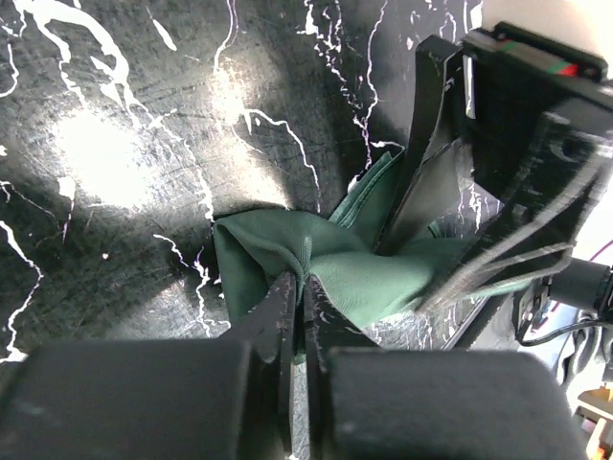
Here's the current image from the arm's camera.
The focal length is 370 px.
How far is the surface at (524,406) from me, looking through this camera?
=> About 0.03 m.
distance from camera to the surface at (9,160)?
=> About 0.10 m from the camera.
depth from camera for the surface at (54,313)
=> About 0.12 m from the camera.
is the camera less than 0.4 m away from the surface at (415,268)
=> Yes
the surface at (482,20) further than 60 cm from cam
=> No
